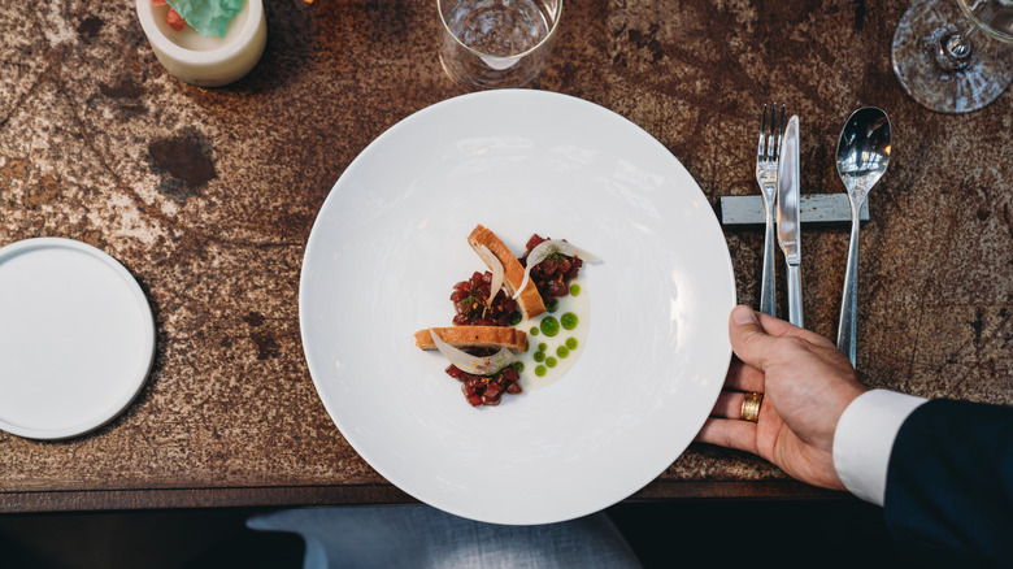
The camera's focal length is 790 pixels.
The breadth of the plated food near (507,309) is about 10 centimeters.
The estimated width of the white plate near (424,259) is 30 centimeters.
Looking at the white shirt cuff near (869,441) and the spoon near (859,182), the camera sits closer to the white shirt cuff.
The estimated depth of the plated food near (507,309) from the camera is 56 centimeters.
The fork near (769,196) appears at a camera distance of 58 centimeters.
